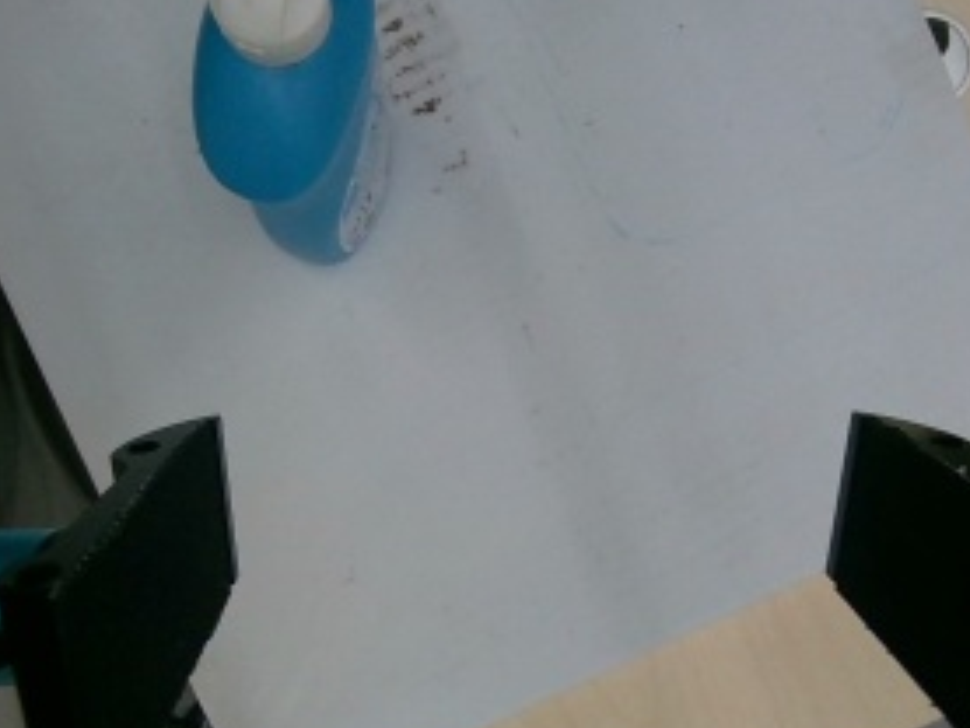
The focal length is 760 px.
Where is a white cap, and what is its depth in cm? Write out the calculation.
Pixel: (264, 33)
Opposite edges: (222, 28), (327, 28)
Apparent size = 327 - 222 = 105 px
True size ≈ 2.9 cm
Depth = focal length · true size / apparent size = 760 · 2.9 / 105 = 21.0 cm
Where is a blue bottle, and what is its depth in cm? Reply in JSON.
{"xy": [288, 110], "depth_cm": 22.9}
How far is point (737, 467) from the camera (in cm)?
40.7
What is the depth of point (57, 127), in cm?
38.8
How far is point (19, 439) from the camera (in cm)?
41.2
